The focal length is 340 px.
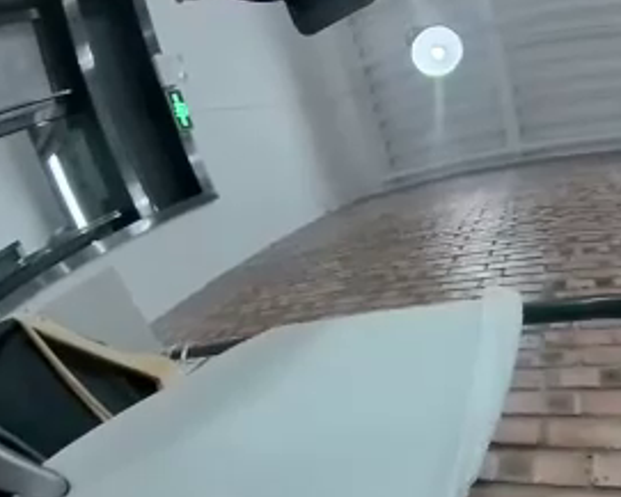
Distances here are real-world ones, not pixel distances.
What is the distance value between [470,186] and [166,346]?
7.470 feet

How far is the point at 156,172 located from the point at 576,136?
4.124 m

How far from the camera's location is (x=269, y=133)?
358.4 cm

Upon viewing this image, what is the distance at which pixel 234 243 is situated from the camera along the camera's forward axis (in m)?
2.990

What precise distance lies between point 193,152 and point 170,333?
1550 millimetres

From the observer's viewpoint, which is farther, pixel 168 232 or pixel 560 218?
pixel 168 232

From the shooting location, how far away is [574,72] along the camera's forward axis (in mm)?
3207

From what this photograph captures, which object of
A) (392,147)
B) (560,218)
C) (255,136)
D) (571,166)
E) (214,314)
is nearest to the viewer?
(560,218)

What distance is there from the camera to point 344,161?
174.52 inches

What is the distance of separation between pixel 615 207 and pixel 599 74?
327.4 centimetres

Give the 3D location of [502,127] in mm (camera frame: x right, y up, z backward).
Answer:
(2082, 1547, -3730)

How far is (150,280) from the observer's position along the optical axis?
238.8 centimetres

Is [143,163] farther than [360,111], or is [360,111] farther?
[360,111]

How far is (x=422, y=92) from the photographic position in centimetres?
416.3

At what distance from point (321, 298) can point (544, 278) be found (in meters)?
0.727

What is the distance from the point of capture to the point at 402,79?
167.10 inches

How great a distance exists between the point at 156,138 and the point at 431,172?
2.879 metres

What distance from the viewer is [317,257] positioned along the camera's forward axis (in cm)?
190.3

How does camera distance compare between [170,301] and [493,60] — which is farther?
[493,60]

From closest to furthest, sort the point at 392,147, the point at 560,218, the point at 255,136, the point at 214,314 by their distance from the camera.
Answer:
the point at 560,218 < the point at 214,314 < the point at 255,136 < the point at 392,147

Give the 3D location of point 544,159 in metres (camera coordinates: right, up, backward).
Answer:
(2.290, 1.093, -3.172)

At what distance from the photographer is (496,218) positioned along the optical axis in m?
1.436

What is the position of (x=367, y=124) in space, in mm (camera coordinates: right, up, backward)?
(639, 1544, -4430)
